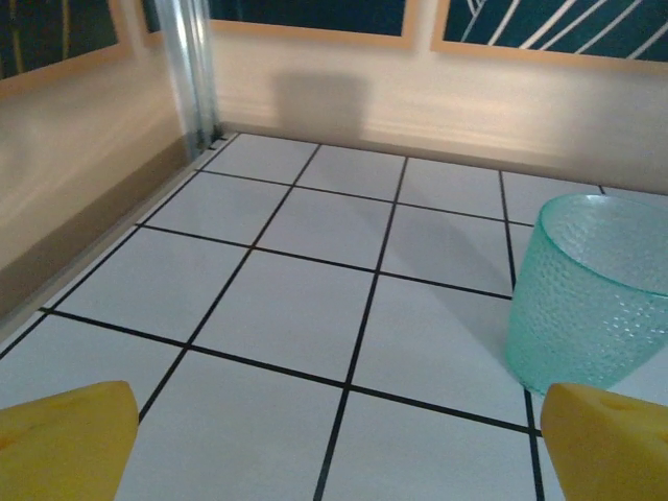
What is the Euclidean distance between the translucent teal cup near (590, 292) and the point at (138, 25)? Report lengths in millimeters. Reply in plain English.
distance from the translucent teal cup near (590, 292) to the point at (138, 25) is roughly 448 millimeters
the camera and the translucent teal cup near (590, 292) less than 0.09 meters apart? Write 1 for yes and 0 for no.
0
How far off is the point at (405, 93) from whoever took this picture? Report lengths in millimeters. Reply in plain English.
The point at (405, 93) has a depth from the camera of 449 millimeters.
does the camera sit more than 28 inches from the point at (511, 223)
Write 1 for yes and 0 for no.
0
